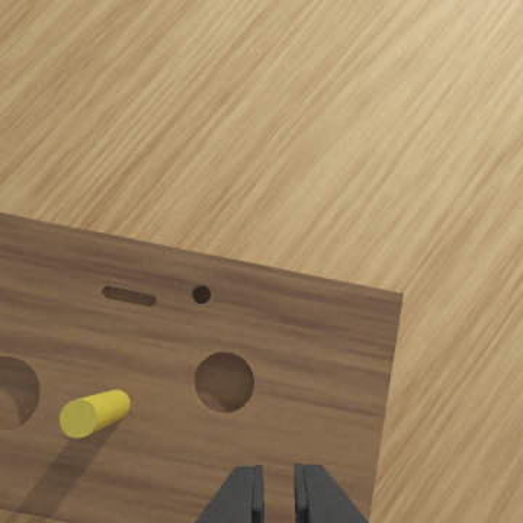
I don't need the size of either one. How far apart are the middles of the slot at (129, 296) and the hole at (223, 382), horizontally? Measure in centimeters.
5.7
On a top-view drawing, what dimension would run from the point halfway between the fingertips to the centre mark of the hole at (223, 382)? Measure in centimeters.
3.0
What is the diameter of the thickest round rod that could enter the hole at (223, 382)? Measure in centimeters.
2.7
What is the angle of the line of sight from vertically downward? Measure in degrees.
10
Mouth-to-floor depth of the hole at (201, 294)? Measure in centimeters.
0.8
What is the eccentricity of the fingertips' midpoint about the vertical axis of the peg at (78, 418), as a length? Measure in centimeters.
6.7
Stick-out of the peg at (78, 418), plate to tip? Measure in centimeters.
4.8
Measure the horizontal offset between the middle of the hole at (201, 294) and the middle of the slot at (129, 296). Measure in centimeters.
3.2
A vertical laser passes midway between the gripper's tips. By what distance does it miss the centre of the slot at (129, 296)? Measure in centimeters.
8.7
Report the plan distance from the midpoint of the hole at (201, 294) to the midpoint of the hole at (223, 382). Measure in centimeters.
4.0
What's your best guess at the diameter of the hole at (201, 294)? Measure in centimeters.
0.8
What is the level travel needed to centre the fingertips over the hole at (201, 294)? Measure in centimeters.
6.9
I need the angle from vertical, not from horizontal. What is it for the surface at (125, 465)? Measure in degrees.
90
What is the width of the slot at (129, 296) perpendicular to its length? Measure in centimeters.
0.5
